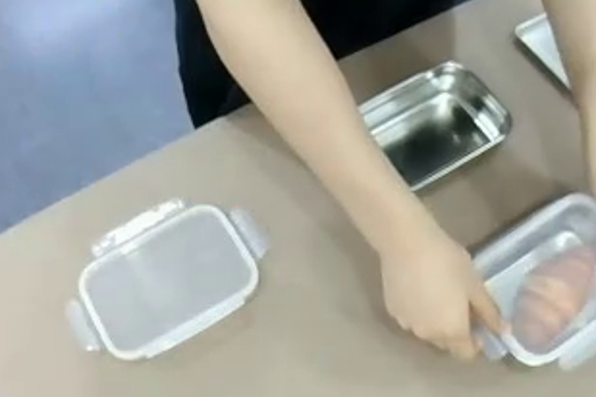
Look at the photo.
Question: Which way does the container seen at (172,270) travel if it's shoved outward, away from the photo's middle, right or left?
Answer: left

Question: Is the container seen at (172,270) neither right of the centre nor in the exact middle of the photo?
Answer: yes

